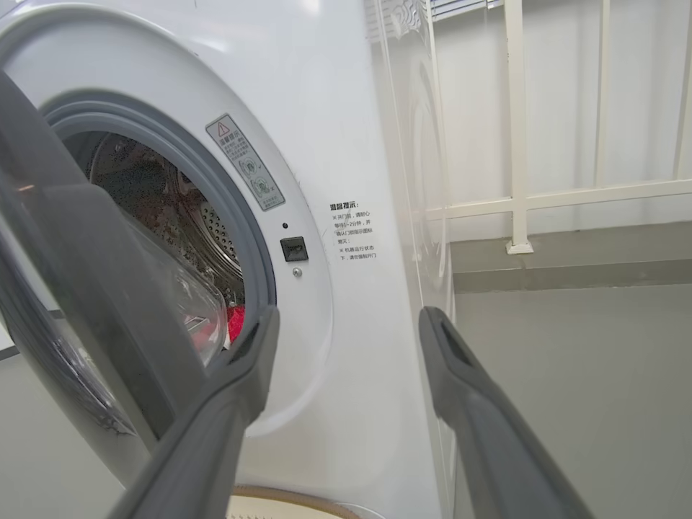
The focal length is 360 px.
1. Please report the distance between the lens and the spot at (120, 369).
0.151m from the camera.
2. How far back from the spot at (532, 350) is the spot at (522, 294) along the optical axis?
The gap is 0.248m.
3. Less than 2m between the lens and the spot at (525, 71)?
Yes
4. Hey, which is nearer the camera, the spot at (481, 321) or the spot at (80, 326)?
The spot at (80, 326), I think.
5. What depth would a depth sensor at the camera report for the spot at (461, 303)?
Somewhere near 1.095m.
